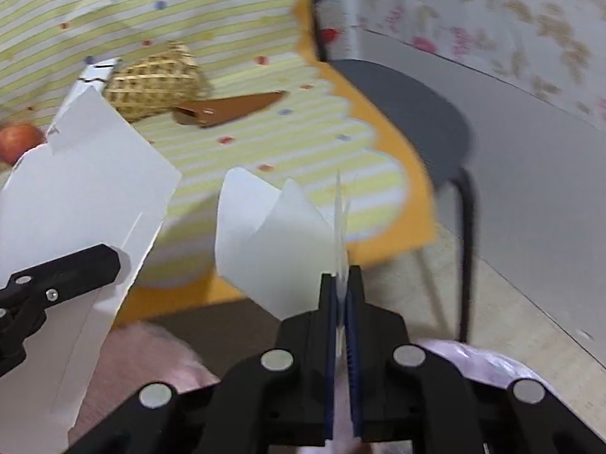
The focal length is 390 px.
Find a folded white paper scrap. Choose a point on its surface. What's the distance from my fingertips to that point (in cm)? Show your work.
Where the fingertips would meet: at (337, 298), depth ≈ 12.9 cm
Folded white paper scrap: at (273, 245), depth ≈ 12.9 cm
Forward = object depth - fingertip depth = 12.9 - 12.9 = 0.0 cm
Right of the fingertips ≈ -2.2 cm
Down from the fingertips ≈ -1.8 cm
Straight-line distance = √(forward² + right² + down²) = √(0.0² + (-2.2)² + (-1.8)²) = 2.8 cm
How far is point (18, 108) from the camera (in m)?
0.450
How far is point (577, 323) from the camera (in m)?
0.591
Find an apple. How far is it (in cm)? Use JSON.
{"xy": [17, 142], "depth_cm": 43.7}
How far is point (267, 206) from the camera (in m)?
0.133
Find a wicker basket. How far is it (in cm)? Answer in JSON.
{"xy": [154, 80], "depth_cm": 42.8}
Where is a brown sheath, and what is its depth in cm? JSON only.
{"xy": [228, 109], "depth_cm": 43.2}
